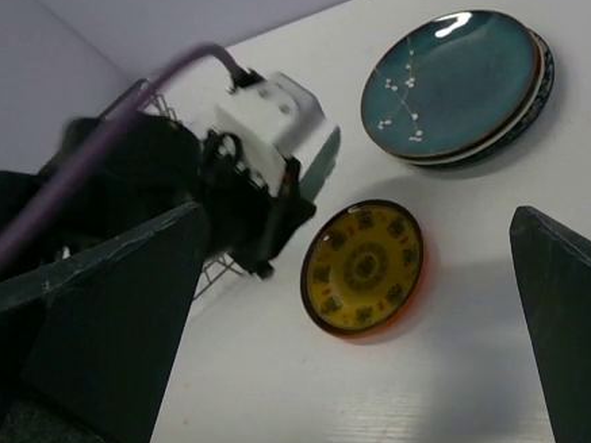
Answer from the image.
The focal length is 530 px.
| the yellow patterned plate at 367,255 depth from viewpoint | 576 millimeters. |
